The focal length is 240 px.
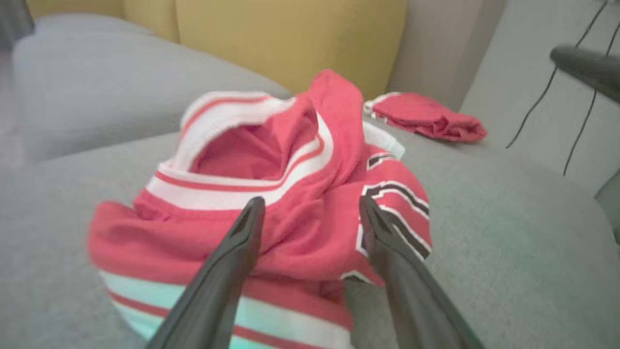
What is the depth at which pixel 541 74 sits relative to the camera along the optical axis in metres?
0.68

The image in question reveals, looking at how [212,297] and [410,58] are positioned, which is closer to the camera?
[212,297]

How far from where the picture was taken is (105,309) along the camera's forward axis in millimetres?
108

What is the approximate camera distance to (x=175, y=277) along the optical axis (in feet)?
0.28

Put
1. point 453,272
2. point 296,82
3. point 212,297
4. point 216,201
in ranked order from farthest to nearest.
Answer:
point 296,82 → point 453,272 → point 216,201 → point 212,297

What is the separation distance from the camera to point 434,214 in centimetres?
20.9

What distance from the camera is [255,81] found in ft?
2.08

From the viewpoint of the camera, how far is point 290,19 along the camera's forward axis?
2.130 ft

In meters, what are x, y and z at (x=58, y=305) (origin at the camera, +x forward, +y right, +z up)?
(0.105, -0.120, -0.058)

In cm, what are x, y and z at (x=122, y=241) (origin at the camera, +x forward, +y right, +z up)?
(8.8, -7.2, -2.2)

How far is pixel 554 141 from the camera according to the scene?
2.308 feet

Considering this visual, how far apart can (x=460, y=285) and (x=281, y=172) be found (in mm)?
139

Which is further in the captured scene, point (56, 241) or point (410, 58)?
point (410, 58)

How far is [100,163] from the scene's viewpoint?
0.21m

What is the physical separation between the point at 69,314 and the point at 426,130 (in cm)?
41.7

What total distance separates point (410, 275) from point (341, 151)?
0.09m

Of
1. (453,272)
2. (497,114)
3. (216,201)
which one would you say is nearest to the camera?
(216,201)

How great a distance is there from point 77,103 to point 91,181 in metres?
0.31

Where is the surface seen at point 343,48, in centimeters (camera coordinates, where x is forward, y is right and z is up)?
(59.9, 8.5, 34.9)

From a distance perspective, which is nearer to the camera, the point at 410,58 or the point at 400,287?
the point at 400,287

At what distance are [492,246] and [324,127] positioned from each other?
0.17 meters

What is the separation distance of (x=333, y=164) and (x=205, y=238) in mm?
73

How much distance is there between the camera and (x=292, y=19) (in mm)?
644
